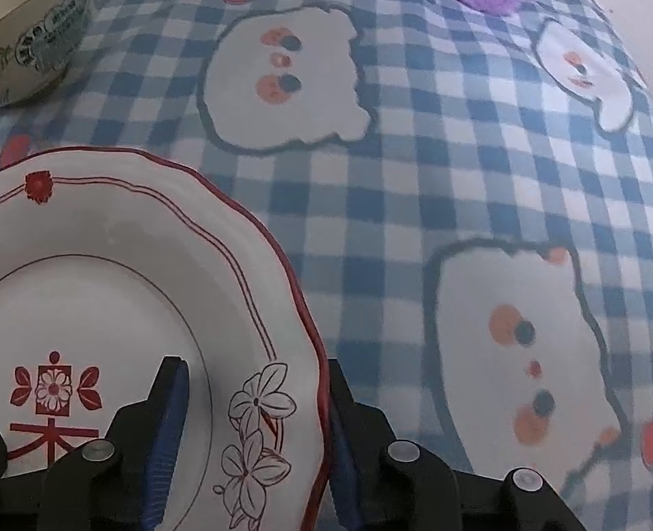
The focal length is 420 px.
At what distance from the camera does point 187,255 appear?
(a) 23.6 cm
(b) 11.7 cm
Answer:
(b) 11.7 cm
What is the depth value of point 189,440?
(a) 24.1 cm
(b) 11.0 cm
(c) 2.3 cm
(d) 5.0 cm
Answer:
(b) 11.0 cm
Is point 124,438 in front of point 84,167, as seen from the camera?
(a) Yes
(b) No
Answer:
(a) Yes
depth of point 517,34
(a) 21.0 cm
(b) 10.1 cm
Answer:
(a) 21.0 cm
What's the depth of point 563,89 in this frame?
(a) 40.8 cm
(b) 9.0 cm
(c) 19.1 cm
Answer:
(c) 19.1 cm
What's the camera depth reading for point 554,77?
(a) 34.9 cm
(b) 19.5 cm
Answer:
(b) 19.5 cm
